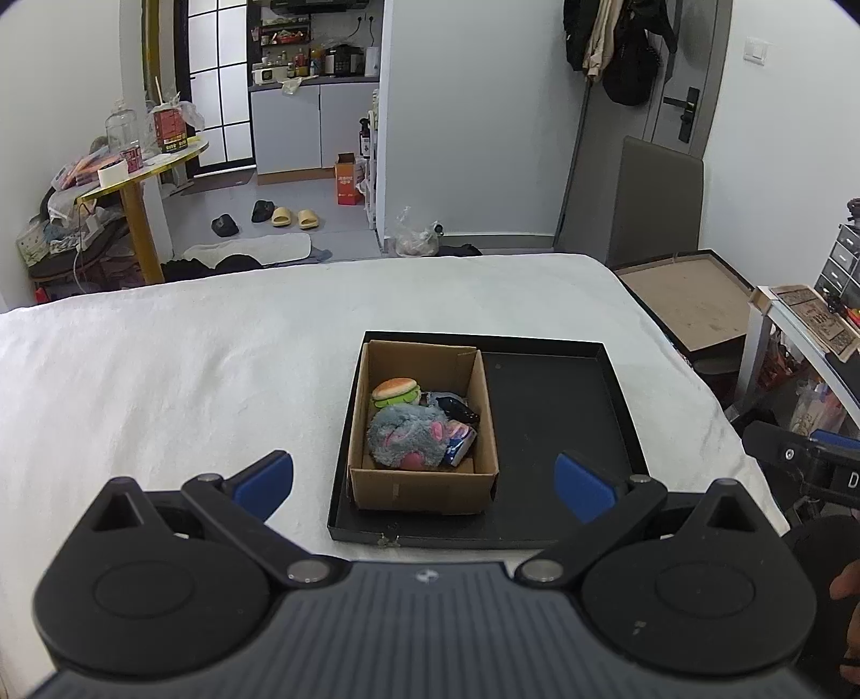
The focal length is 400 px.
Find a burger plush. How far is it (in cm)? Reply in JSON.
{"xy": [395, 389], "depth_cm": 45.6}
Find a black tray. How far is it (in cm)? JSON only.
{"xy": [553, 408], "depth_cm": 53.9}
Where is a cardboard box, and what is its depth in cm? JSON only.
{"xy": [424, 486], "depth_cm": 36.5}
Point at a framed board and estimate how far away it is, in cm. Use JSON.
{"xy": [687, 290], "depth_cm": 80.7}
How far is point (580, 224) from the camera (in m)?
1.650
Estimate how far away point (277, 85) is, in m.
1.946
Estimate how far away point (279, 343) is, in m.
0.622
